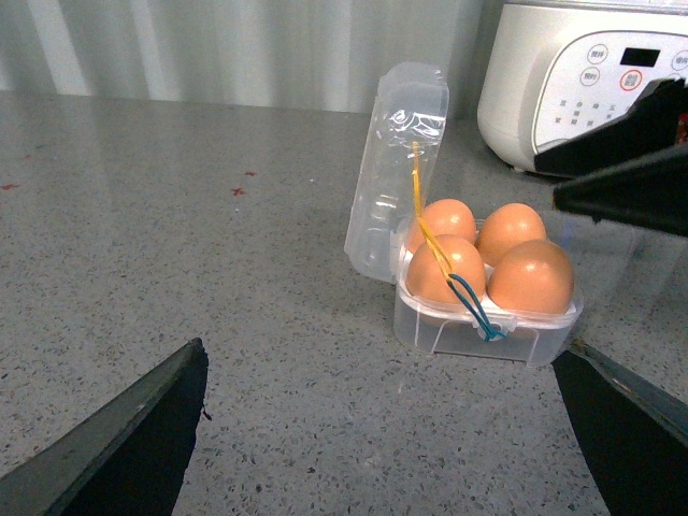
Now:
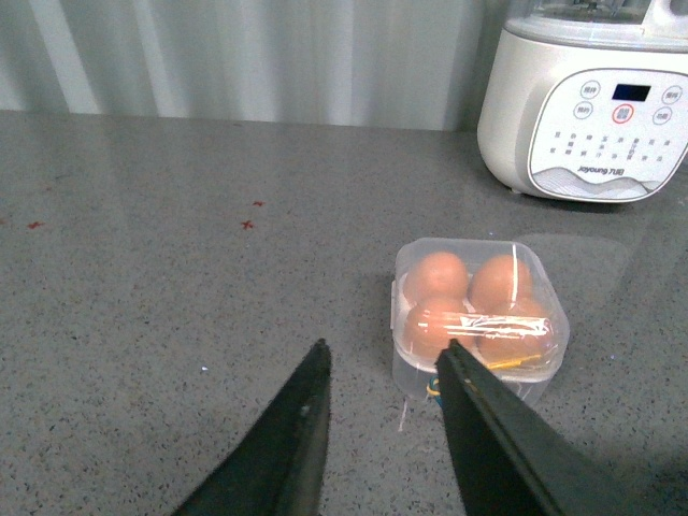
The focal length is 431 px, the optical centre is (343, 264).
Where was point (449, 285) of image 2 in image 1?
[457, 230]
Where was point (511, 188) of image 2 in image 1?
[513, 166]
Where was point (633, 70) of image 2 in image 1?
[642, 33]
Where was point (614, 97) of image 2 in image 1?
[622, 62]
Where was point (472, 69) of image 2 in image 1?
[471, 54]
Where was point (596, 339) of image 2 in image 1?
[612, 301]
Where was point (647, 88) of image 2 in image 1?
[657, 52]
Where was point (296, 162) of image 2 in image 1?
[290, 140]
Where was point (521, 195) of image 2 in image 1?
[524, 172]
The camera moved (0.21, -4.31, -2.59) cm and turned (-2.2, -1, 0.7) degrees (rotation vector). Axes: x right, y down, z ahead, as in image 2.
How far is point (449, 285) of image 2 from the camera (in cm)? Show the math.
In image 1: (457, 230)
Lens distortion: small
Corrected for the turn = (457, 230) rotated by (2.2, 1, -0.7) degrees = (465, 212)
Shift in y = 212 - 285 = -73 px
Pixels from centre = 212 - 264 = -52 px
Depth = (focal length * move down - pixels from centre * move ahead) / shift = (431 * (-4.31) - (-52) * (-2.59)) / (-73) = (-1857.61 - 134.68) / (-73) = -1992.29 / (-73) = 27.3 cm
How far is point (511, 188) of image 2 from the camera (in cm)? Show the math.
In image 1: (513, 166)
Lens distortion: small
Corrected for the turn = (513, 166) rotated by (2.2, 1, -0.7) degrees = (522, 146)
Shift in y = 146 - 188 = -42 px
Pixels from centre = 146 - 264 = -118 px
Depth = (focal length * move down - pixels from centre * move ahead) / shift = (431 * (-4.31) - (-118) * (-2.59)) / (-42) = (-1857.61 - 305.62) / (-42) = -2163.23 / (-42) = 51.5 cm
